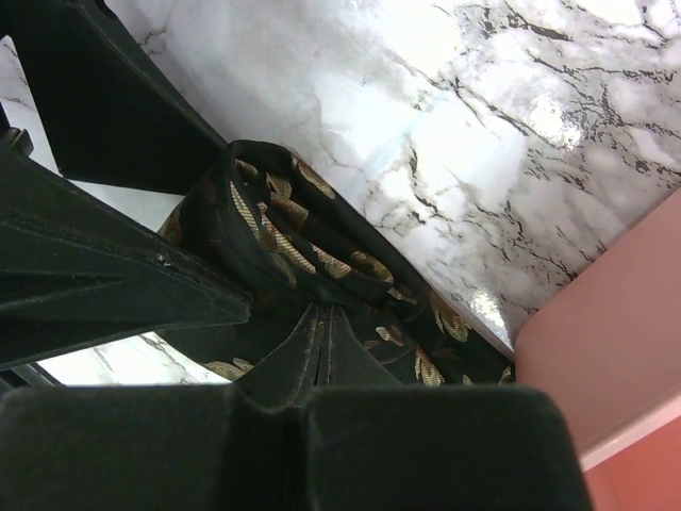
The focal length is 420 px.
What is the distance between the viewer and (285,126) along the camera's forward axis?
16.4 cm

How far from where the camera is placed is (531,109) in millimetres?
141

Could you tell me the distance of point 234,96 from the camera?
16.5cm

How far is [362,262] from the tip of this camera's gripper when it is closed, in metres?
0.03

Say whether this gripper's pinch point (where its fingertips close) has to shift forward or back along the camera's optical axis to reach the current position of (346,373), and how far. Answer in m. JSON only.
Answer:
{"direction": "back", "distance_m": 0.065}

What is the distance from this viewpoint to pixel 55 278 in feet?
0.34

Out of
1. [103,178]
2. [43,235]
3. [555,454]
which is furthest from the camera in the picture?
[103,178]

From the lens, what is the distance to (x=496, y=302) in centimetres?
16.9

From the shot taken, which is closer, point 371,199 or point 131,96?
point 131,96

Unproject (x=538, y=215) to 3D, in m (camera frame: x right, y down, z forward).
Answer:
(0.072, -0.015, 0.153)

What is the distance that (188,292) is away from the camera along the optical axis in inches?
4.61

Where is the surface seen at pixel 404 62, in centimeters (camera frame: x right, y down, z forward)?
(2.1, -6.8, 14.5)

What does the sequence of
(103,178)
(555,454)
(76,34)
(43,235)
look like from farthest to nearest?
(103,178), (76,34), (43,235), (555,454)

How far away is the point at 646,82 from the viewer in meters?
0.13

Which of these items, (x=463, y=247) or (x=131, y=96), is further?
(x=463, y=247)

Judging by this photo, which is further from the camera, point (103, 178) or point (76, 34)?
point (103, 178)

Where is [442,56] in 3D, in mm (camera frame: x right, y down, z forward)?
(34, -69, 142)

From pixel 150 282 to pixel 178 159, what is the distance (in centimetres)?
6.2

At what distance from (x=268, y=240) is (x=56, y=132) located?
8.8 centimetres

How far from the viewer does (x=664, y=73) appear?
5.07 inches

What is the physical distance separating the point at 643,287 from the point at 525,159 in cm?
5.7

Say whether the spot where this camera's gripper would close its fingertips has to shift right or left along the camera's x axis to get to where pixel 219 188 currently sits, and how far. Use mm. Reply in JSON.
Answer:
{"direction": "left", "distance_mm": 35}

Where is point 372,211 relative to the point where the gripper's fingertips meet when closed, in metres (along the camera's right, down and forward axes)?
(0.018, -0.038, 0.019)

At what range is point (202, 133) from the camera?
0.15m

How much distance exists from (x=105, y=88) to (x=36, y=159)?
96 mm

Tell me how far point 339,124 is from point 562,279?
4.09 inches

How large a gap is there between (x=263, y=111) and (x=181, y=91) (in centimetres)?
3.6
